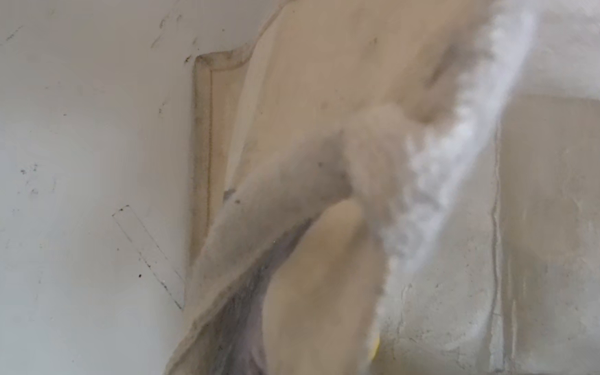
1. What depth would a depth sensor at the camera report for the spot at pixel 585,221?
Close to 10.2 inches.
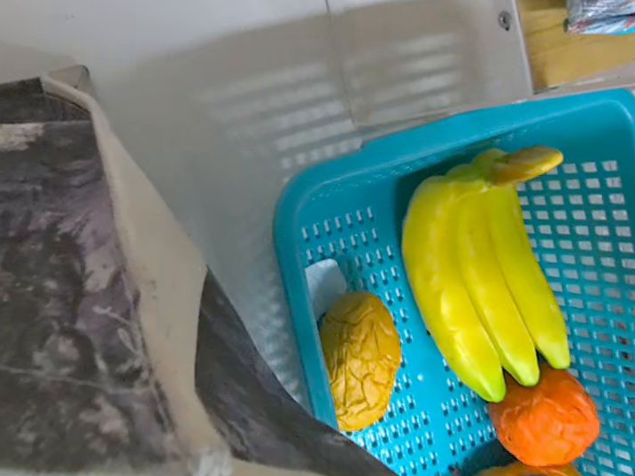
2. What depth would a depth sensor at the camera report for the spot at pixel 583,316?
Close to 19.0 inches.
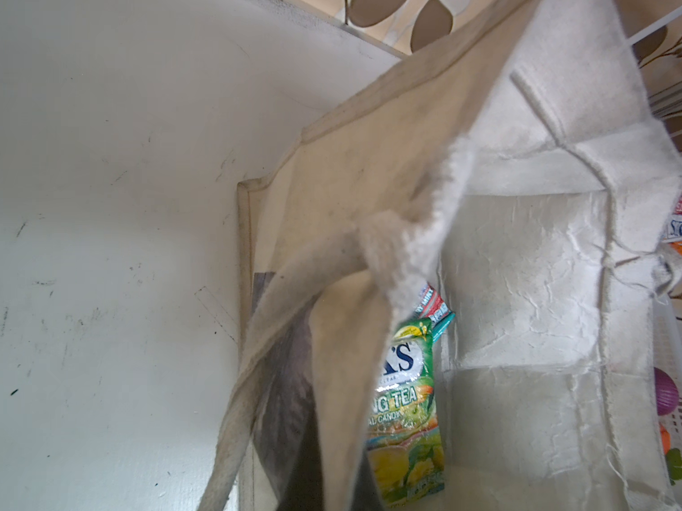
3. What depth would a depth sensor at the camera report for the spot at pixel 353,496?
Close to 2.4 inches.
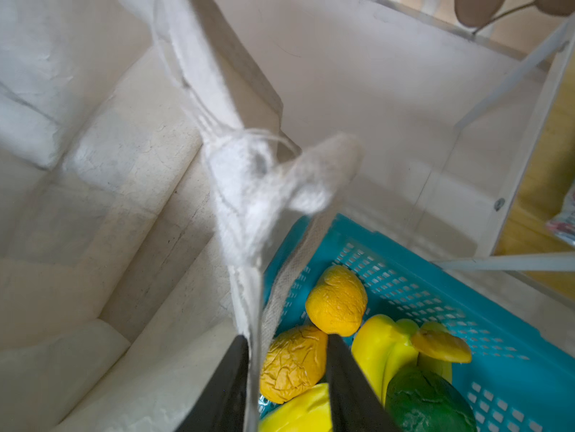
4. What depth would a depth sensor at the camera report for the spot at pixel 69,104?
Close to 8.1 inches.
